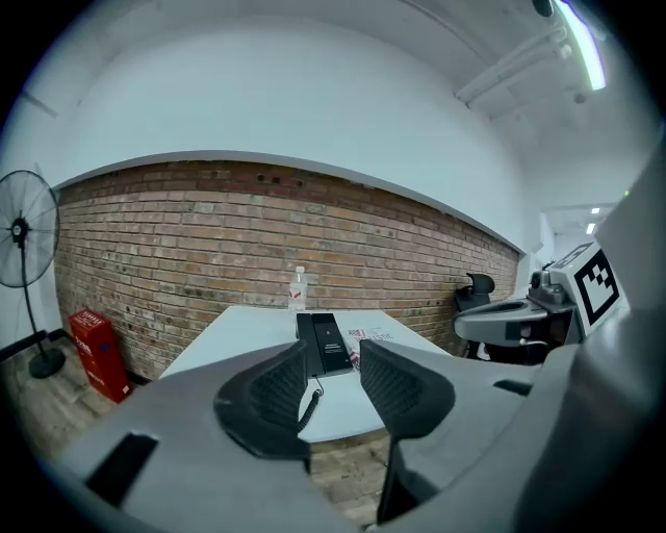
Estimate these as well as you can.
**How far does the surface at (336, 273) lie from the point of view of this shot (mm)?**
804

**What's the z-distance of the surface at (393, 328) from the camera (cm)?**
63.8

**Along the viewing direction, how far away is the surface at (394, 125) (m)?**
0.679

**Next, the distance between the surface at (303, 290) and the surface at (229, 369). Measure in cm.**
54.9

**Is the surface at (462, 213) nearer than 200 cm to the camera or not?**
Yep.

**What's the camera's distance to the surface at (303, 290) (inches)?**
23.8

